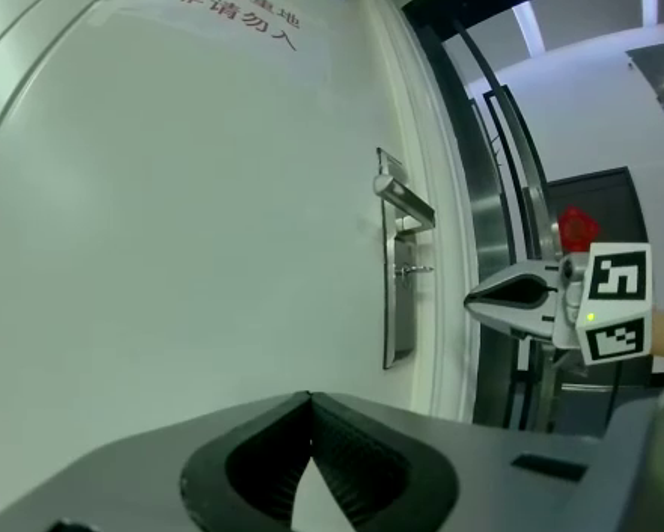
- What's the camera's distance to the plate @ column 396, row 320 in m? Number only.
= 0.310
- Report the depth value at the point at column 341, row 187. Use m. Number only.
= 0.284
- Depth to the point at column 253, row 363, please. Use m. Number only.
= 0.180
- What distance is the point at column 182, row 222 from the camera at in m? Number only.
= 0.158
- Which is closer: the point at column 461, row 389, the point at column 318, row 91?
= point at column 318, row 91
